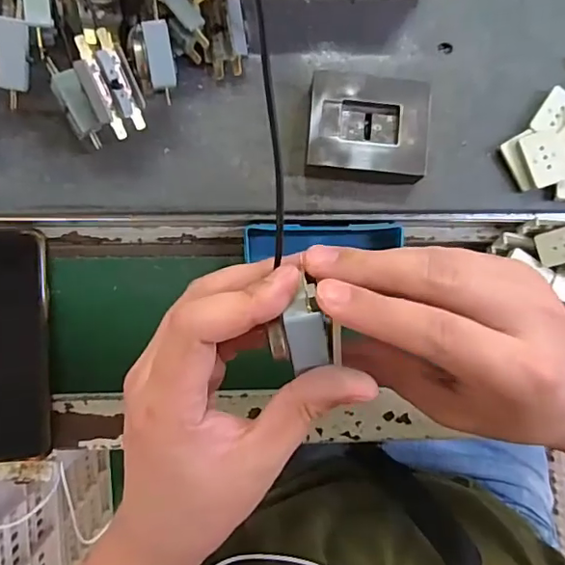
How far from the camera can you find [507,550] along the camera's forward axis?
0.380m

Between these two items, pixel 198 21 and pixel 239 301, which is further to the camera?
pixel 198 21

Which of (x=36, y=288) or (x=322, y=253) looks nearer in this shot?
(x=322, y=253)

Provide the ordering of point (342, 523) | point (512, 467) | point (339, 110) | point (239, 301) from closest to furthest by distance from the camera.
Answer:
1. point (239, 301)
2. point (339, 110)
3. point (342, 523)
4. point (512, 467)

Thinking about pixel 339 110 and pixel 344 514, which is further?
pixel 344 514

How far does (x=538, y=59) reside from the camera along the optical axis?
0.391 m

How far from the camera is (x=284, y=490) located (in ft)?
1.508

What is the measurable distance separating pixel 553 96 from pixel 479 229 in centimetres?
10.5

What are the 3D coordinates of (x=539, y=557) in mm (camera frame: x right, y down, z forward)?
(200, 215, 420)

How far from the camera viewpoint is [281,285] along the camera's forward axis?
0.195 meters

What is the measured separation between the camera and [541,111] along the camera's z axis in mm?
381

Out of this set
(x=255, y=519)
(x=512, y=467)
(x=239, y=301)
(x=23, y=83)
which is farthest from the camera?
(x=512, y=467)

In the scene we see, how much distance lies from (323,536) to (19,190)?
331 mm

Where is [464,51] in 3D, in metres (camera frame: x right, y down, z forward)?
(0.132, -0.168, 0.391)

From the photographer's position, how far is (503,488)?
52.6 cm

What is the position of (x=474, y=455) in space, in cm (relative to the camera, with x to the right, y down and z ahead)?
(18.1, 16.3, 50.6)

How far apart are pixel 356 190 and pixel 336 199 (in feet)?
0.057

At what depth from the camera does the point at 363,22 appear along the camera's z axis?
1.289 ft

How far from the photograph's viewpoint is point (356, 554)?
1.246 feet

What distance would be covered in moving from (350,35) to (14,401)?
35.4cm

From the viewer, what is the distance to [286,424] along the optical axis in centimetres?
20.9

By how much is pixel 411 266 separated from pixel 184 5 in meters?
0.241
